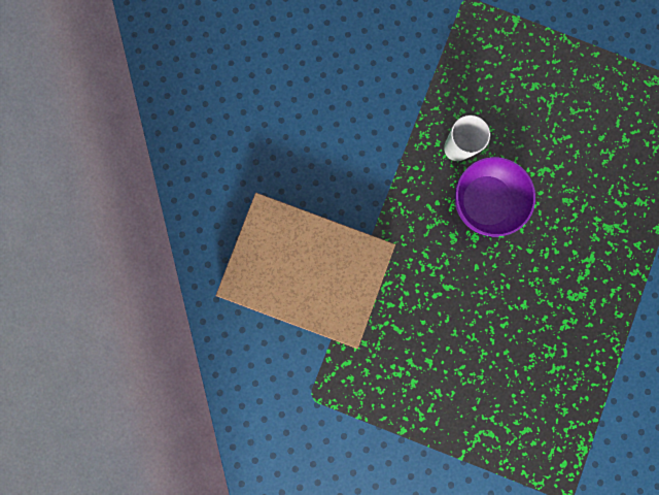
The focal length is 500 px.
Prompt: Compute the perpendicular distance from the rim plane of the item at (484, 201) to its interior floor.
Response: Approx. 0.03 m.

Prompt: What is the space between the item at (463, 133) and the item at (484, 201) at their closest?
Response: Approx. 0.01 m.

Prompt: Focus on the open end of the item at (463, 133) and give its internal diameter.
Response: Approx. 0.05 m.

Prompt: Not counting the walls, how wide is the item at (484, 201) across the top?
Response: Approx. 0.10 m.

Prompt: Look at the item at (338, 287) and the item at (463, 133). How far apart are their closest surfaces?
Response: Approx. 0.14 m.

